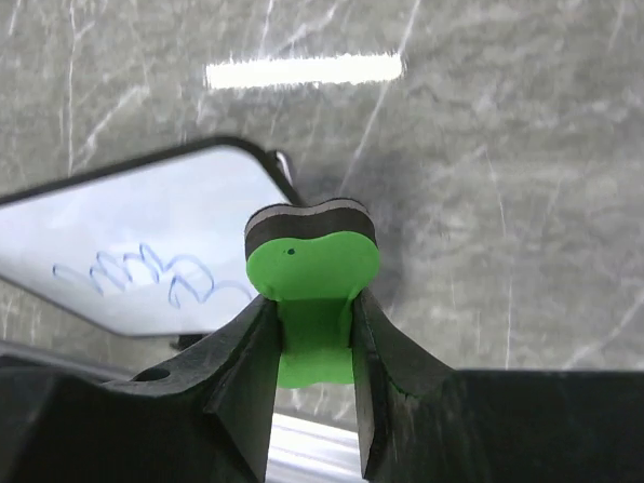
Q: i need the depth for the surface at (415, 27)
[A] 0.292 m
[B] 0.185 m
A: [A] 0.292 m
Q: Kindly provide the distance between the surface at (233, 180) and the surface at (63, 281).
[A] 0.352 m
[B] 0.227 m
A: [B] 0.227 m
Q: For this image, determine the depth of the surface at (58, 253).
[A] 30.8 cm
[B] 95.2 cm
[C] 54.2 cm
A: [A] 30.8 cm
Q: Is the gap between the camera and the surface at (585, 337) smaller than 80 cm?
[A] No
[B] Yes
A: [B] Yes
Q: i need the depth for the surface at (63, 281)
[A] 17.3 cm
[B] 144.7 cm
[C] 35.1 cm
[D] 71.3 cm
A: [C] 35.1 cm
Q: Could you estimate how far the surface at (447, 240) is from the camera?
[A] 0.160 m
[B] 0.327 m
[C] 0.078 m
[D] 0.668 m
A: [B] 0.327 m
